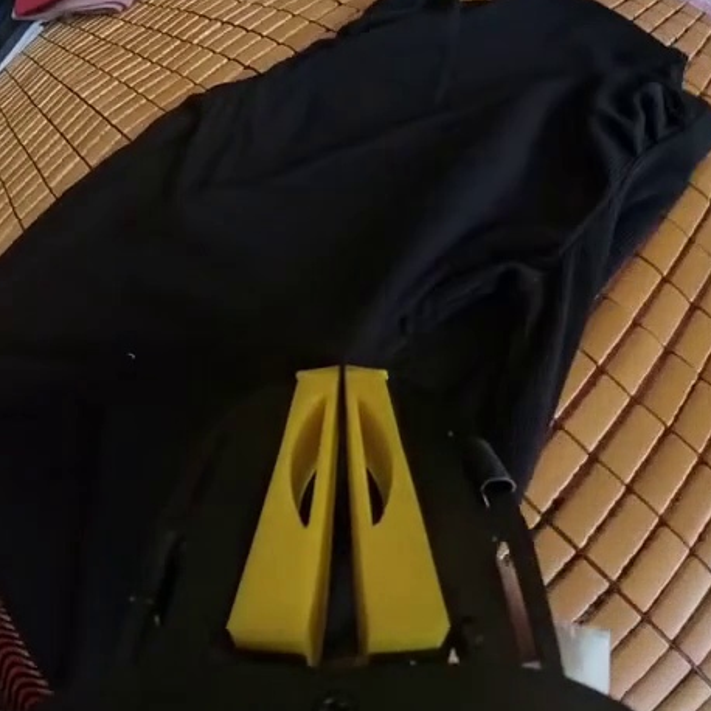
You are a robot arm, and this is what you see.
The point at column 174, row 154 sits 27.2cm from the camera.
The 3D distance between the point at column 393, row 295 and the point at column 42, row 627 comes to 27.9cm.
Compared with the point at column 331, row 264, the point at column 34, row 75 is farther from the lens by 18.6cm.
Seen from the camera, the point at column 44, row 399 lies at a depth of 23.0cm.
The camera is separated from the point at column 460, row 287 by 21.7cm.
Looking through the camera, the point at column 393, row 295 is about 21.6cm away.
